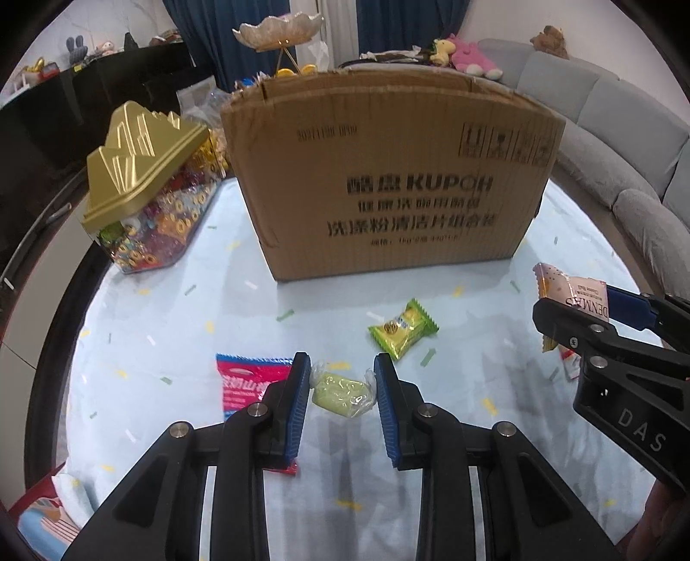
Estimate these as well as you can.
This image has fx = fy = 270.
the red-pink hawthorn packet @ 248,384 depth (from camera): 5.8 inches
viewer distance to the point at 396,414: 3.0 inches
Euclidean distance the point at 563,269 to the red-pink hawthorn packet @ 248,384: 12.3 inches
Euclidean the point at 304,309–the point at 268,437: 5.6 inches
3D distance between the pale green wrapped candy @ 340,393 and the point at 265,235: 4.8 inches
